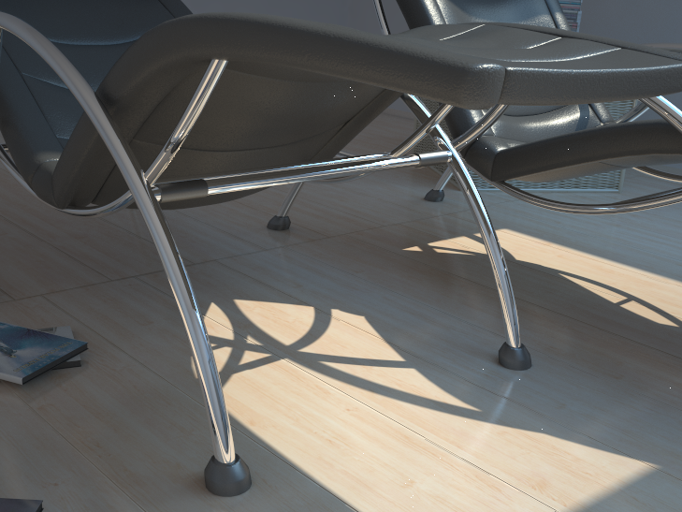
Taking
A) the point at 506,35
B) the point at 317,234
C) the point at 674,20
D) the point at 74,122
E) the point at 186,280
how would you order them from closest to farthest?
the point at 186,280, the point at 506,35, the point at 74,122, the point at 317,234, the point at 674,20

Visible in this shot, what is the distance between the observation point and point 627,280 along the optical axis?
242 centimetres

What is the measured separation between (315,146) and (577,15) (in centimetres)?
193

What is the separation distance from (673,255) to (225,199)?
1547mm

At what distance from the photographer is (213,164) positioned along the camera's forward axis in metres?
1.76

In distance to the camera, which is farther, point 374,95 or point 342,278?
point 342,278

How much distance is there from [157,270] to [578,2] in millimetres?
2152

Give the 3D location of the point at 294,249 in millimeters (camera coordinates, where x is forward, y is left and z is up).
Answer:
(2529, 141, 19)

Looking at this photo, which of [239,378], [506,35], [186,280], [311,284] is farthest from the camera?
[311,284]

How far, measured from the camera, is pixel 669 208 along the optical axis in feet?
10.9

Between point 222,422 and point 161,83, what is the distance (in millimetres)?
561

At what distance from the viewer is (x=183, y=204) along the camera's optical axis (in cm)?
191

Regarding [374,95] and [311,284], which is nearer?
[374,95]

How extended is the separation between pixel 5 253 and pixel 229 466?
1335mm

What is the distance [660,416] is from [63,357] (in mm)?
1199

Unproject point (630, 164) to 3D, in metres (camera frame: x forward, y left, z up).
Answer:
(2.01, -0.71, 0.22)

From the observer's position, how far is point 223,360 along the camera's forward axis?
1.76 m

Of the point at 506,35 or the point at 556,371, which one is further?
the point at 556,371

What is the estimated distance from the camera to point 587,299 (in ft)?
7.35

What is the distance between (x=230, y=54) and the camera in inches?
47.2

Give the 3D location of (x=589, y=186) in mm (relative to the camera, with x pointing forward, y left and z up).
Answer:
(3535, -1070, 298)

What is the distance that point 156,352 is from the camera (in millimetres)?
1785

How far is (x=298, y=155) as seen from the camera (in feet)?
6.41
